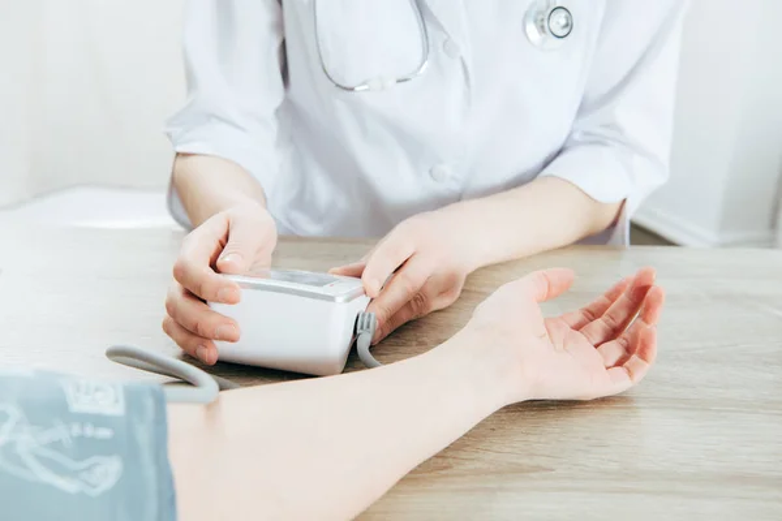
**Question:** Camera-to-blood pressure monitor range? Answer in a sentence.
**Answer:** Seen from the camera, the blood pressure monitor lies at a depth of 86.3 centimeters.

